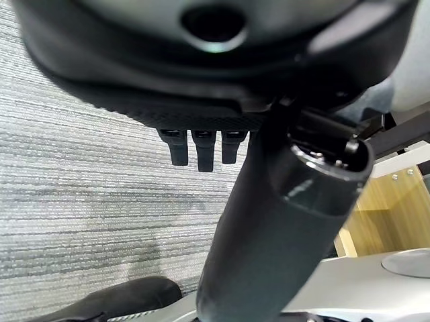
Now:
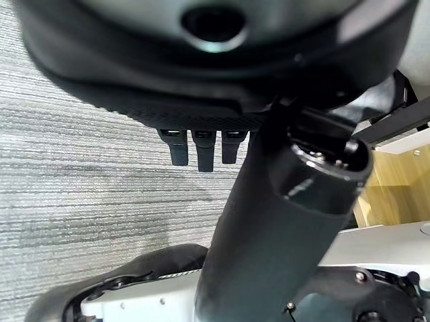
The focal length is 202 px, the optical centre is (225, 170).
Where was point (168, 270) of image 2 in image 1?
[121, 312]
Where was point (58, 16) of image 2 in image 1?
on the gripper
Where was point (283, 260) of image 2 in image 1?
on the gripper
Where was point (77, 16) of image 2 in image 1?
on the gripper
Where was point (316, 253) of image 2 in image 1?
on the gripper
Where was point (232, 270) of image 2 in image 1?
on the gripper
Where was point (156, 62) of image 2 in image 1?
on the gripper
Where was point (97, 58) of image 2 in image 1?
on the gripper
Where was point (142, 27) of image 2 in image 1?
on the gripper
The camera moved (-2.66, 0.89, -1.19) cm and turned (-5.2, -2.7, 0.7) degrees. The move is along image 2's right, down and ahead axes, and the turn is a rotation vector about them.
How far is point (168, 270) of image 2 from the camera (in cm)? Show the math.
Match in image 1: (121, 312)
Lens distortion: small
Without the rotation = (121, 312) rotated by (5.2, 2.7, -0.7) degrees = (140, 285)
Shift in x = 140 - 168 = -28 px
Pixels from centre = 140 - 225 = -85 px
Depth = (focal length * move right - pixels from centre * move ahead) / shift = (202 * (-2.66) - (-85) * (-1.19)) / (-28) = (-537.32 - 101.15) / (-28) = -638.47 / (-28) = 22.8 cm
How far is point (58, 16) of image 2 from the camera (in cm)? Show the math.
Match in image 1: it moves with the camera, so can't triangulate
Estimated depth: about 3.9 cm
